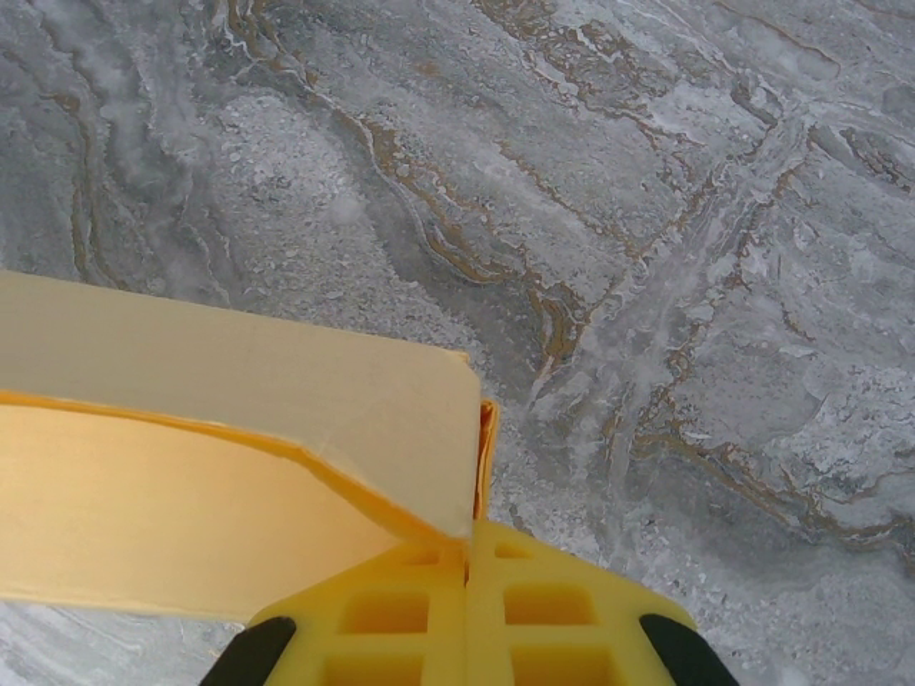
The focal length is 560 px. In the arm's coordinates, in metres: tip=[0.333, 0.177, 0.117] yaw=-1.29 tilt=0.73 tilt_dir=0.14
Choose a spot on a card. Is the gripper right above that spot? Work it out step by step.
Card: pixel (216, 430)
Where the gripper would land: (429, 529)
Gap right in the image ≈ -0.036 m
Gap up in the image ≈ 0.019 m
Image right, in the arm's axes = (cos(yaw), sin(yaw)) = (cos(-1.29), sin(-1.29)) = (0.277, -0.961)
Image up, in the arm's axes = (-sin(yaw), cos(yaw)) = (0.961, 0.277)
Move = gap right × image right + gap up × image up = -0.036 × (0.277, -0.961) + 0.019 × (0.961, 0.277) = (0.008, 0.040) m
New position = tip + move = (0.333, 0.177) + (0.008, 0.040) = (0.341, 0.217) m
Distance to move = √(0.008² + 0.040²) = 0.041 m
Lined up (within 0.02 m)? 0.041 ≥ 0.02, so no
